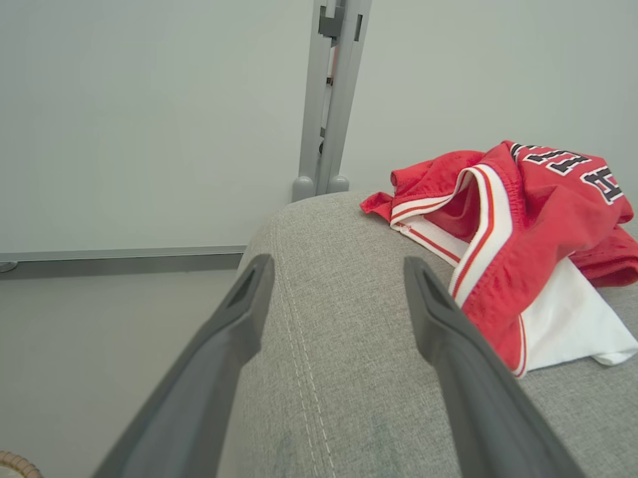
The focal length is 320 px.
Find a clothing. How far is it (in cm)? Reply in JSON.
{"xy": [517, 206], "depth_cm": 19.7}
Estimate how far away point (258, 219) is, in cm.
63.5
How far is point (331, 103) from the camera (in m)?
0.542
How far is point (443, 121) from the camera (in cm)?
60.0
